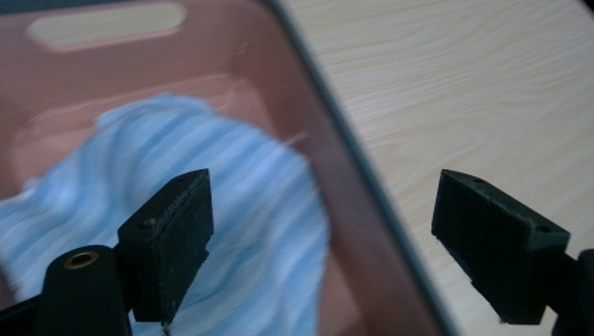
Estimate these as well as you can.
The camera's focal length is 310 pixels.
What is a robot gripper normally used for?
Grasping and moving objects.
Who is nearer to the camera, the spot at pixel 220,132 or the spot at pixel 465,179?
spot at pixel 465,179
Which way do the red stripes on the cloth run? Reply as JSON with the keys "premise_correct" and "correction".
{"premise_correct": false, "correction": "The stripes on the cloth are blue and white, not red."}
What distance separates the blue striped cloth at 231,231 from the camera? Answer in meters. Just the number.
0.197
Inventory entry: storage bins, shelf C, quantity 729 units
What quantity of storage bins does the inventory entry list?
The entry lists 729 units of storage bins.
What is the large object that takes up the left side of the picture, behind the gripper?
It is a pinkish-brown plastic bin with an opening in its side.
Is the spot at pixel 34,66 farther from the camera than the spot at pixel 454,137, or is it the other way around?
spot at pixel 454,137
